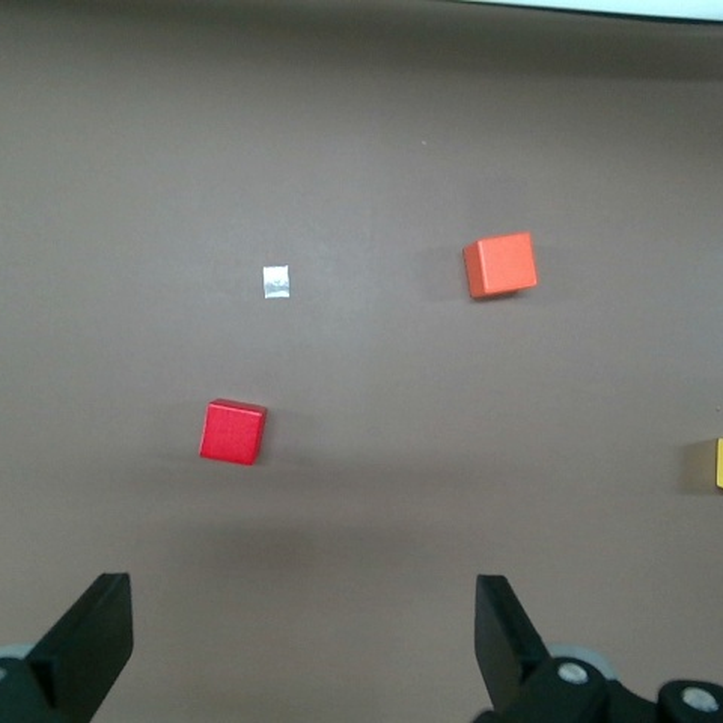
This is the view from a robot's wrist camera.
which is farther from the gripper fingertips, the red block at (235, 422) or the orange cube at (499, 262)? the orange cube
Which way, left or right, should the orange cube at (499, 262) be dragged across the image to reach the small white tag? left
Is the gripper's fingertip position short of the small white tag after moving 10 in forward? yep
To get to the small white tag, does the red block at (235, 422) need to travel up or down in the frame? up
